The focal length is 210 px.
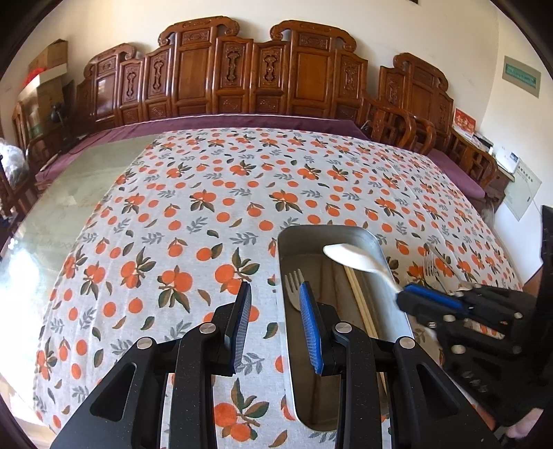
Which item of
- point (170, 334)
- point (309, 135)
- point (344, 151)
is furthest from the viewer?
point (309, 135)

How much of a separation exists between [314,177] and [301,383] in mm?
366

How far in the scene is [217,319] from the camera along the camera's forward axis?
0.291 ft

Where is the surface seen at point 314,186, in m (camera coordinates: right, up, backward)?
(0.072, 0.093, -0.395)

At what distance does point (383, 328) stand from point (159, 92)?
4.985 ft

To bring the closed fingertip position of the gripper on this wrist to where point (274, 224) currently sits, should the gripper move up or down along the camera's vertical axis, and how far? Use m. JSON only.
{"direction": "up", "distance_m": 0.051}

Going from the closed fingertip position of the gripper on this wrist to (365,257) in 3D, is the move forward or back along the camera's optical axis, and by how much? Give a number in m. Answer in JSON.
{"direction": "forward", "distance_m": 0.035}

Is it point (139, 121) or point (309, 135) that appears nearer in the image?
point (309, 135)

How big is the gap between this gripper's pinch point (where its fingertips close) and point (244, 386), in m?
0.119

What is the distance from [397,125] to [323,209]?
2.570 ft

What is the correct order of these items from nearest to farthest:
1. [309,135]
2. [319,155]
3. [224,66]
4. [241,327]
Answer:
[241,327] → [319,155] → [309,135] → [224,66]

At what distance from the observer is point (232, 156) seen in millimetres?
455

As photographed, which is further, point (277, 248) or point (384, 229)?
point (384, 229)

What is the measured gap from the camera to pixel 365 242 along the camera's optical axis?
0.251 meters

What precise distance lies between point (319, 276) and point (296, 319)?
6.6cm

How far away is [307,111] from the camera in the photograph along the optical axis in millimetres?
1105

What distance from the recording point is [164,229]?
29.1 centimetres

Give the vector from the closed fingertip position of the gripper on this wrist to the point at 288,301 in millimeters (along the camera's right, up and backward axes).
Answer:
(14, -38, -97)

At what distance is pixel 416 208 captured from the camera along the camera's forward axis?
388 mm

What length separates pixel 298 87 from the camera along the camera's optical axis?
1.023m

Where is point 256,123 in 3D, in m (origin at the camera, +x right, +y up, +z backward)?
(-0.100, 0.556, -0.950)

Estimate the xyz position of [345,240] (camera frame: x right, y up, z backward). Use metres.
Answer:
(0.087, -0.007, -0.260)

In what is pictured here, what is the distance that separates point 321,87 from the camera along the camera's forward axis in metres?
1.018

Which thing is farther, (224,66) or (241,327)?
(224,66)

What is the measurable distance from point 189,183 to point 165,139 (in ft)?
0.966

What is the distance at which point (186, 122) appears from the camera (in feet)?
3.138

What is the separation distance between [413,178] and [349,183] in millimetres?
248
